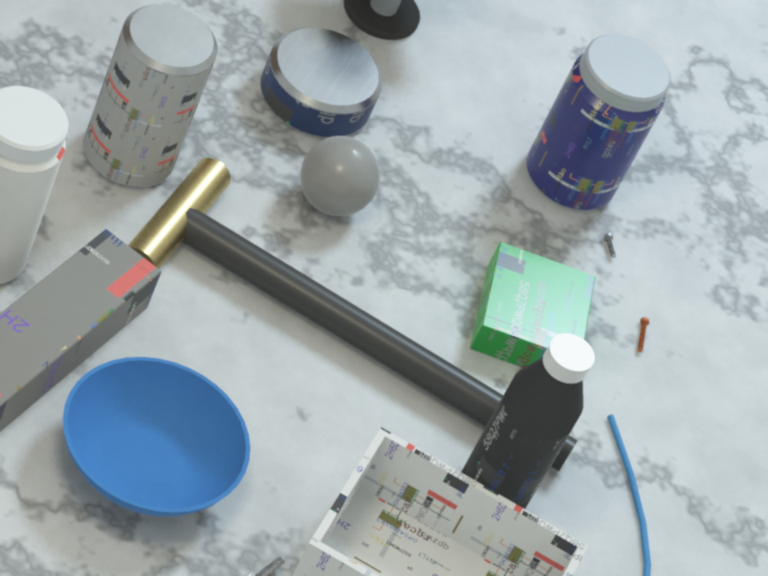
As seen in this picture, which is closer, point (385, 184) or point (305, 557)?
point (305, 557)

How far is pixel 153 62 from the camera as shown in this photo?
1.942 metres

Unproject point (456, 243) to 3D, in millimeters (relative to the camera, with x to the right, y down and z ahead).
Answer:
(52, -32, 2095)

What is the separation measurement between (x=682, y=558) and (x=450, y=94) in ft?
1.393

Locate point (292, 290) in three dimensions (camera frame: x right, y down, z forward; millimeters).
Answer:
(-62, 1, 1986)

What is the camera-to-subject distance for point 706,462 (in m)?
2.033

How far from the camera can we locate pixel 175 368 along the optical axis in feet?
6.215

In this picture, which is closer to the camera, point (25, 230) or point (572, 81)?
point (25, 230)

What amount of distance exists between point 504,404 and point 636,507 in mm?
153

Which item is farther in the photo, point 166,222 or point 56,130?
point 166,222

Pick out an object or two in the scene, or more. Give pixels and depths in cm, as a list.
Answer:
- bottle (532,422): 186.8 cm

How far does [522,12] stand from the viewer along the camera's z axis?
2281mm

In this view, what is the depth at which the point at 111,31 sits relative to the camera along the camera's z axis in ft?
6.968

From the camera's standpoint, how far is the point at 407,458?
6.177 feet

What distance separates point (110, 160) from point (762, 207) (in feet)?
1.709

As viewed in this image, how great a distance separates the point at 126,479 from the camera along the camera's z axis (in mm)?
1860

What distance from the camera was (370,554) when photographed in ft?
6.182

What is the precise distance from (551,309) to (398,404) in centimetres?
14.1
